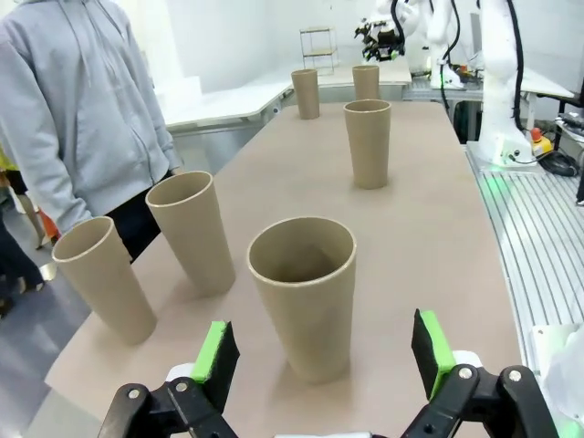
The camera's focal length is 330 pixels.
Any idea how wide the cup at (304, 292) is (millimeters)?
Approx. 75 millimeters.
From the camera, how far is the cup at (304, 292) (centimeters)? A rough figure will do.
Approx. 23 centimeters.
